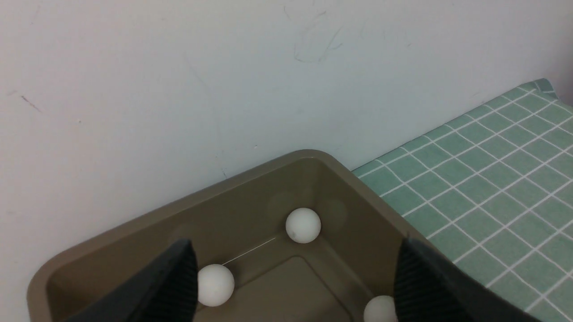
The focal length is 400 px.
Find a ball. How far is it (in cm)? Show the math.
Location: (303, 219)
Edge pixels: (285, 225), (320, 225)
Span in the image = 320 - 285 = 35 px
Actual span ≈ 4.0 cm
Distance = focal length * actual span / span in the image = 400 * 4.0 / 35 = 45.7 cm
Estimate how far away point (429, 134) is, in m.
0.631
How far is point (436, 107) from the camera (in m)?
0.598
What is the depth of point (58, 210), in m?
0.326
